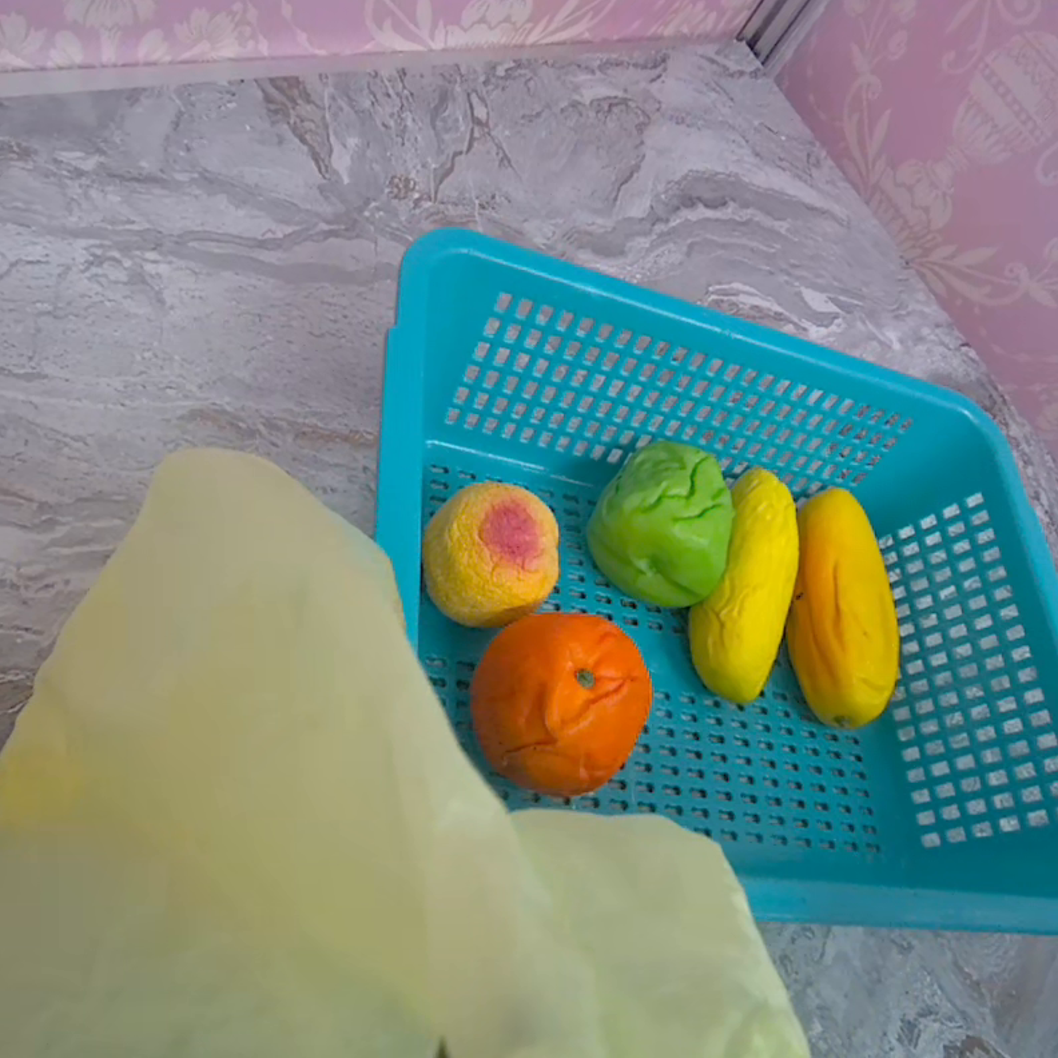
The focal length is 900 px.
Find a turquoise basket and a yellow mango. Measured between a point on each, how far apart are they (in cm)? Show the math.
Turquoise basket: at (951, 816), depth ≈ 46.6 cm
Yellow mango: at (738, 623), depth ≈ 45.5 cm
Gap in the image plane ≈ 14.8 cm
Depth gap = 46.6 − 45.5 = 1.1 cm
Total distance = √(gap in the image plane² + depth gap²) = √(14.8² + 1.1²) = 14.8 cm
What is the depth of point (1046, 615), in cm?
45.3
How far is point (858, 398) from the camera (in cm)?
48.5
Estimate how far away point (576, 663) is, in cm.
36.9
